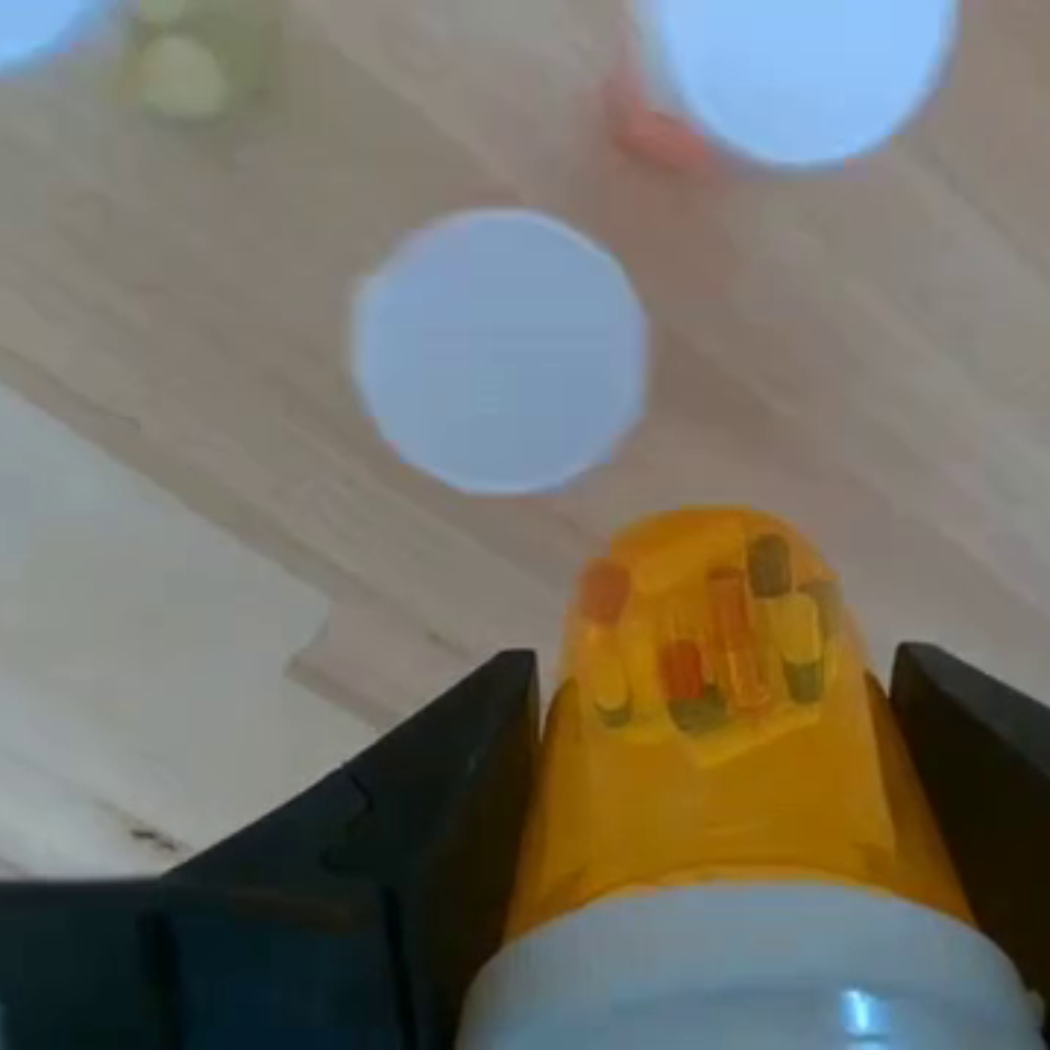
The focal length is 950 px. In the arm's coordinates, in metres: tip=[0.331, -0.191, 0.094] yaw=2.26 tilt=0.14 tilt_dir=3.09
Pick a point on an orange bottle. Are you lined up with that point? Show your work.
Orange bottle: at (696, 725)
Spot straight below the gripper: (711, 688)
Error right in the picture ≈ -0.006 m
Error up in the picture ≈ 0.007 m (measured parallel to the ground, though from here the point appears below the landing spot)
Picture right, in the arm's axes = (cos(yaw), sin(yaw)) = (cos(2.26), sin(2.26)) = (-0.636, 0.772)
Picture up, in the arm's axes = (-sin(yaw), cos(yaw)) = (-0.772, -0.636)
Move = error right * picture right + error up * picture up = -0.006 * (-0.636, 0.772) + 0.007 * (-0.772, -0.636) = (-0.002, -0.009) m
Goal = tip + move = (0.331, -0.191) + (-0.002, -0.009) = (0.329, -0.200) m
Distance to move = sqrt((-0.002)^2 + (-0.009)^2) = 0.009 m
Lined up (within 0.02 m)? 0.009 < 0.02, so yes
